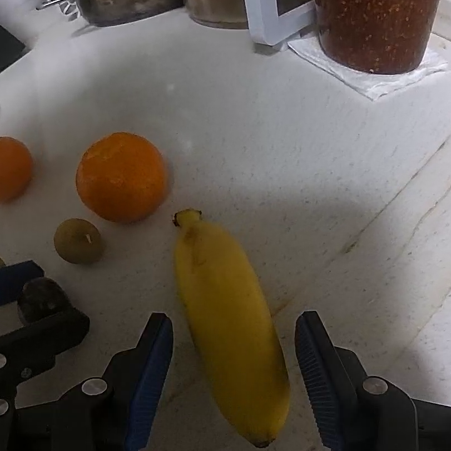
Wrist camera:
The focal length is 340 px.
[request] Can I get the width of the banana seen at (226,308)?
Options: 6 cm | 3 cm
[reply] 3 cm
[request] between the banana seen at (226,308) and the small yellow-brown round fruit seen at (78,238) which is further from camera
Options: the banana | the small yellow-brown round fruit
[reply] the small yellow-brown round fruit
